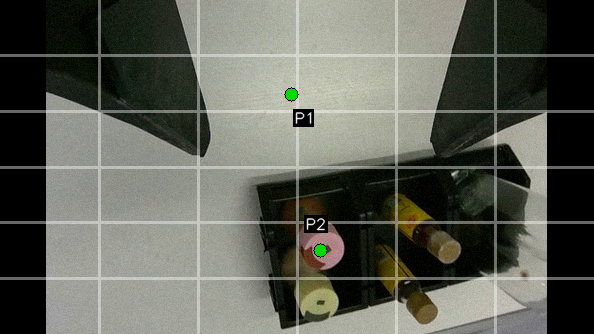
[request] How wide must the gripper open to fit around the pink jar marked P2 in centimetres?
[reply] 4.3 cm
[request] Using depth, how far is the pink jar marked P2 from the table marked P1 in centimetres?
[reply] 18.9 cm
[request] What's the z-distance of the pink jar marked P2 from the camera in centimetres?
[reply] 41.4 cm
